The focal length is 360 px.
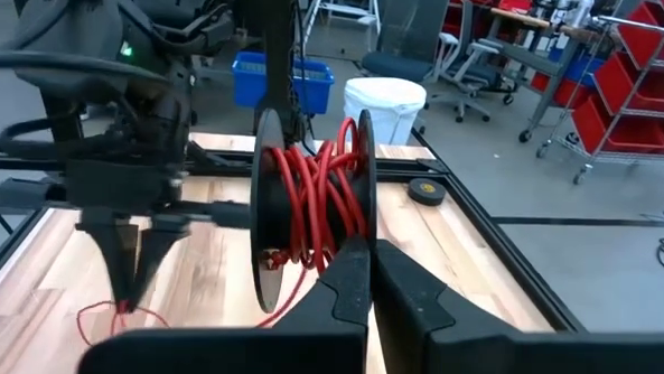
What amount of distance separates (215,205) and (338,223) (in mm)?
190

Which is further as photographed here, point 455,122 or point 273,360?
point 455,122

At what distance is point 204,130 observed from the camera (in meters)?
2.447

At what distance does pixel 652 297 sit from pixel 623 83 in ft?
4.998

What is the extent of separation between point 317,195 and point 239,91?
2.062 metres

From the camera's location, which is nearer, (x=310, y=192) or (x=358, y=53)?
(x=310, y=192)

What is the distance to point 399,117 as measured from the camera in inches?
72.02

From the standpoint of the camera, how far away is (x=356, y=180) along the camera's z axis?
125mm

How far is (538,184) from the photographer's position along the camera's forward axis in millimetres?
2634

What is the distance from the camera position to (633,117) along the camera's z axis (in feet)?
8.658

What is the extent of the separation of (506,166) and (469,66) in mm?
1150

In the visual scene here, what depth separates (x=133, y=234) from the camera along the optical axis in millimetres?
296

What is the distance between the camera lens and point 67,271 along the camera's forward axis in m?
0.466

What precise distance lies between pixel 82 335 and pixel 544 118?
13.233 ft

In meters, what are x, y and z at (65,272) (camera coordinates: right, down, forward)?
(-0.341, 0.110, 0.463)

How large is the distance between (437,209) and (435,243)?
0.109 m

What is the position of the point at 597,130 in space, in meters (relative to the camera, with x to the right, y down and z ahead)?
(1.976, -0.421, 2.652)

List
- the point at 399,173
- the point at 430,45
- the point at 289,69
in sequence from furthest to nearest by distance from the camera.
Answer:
the point at 430,45, the point at 399,173, the point at 289,69

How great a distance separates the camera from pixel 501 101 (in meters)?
4.266

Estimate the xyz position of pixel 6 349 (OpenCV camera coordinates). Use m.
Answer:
(-0.335, 0.168, 0.373)

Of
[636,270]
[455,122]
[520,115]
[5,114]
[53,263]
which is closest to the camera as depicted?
[53,263]

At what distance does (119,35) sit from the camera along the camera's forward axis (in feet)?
0.707

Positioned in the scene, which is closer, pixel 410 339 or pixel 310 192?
pixel 410 339
